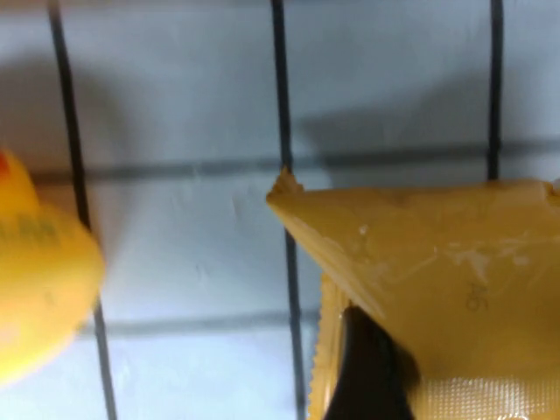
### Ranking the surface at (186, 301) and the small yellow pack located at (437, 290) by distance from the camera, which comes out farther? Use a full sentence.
Depth comparison of the surface at (186, 301) and the small yellow pack located at (437, 290): the farther is the surface at (186, 301).

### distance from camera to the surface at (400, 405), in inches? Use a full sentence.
The range from the camera to the surface at (400, 405) is 3.0 in.

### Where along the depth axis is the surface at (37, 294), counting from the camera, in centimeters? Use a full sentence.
The depth of the surface at (37, 294) is 10.0 cm.

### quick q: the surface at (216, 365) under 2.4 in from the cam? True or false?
False

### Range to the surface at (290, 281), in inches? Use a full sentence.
The surface at (290, 281) has a depth from the camera of 5.3 in.

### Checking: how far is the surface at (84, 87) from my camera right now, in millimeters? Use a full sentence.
The surface at (84, 87) sits 123 mm from the camera.

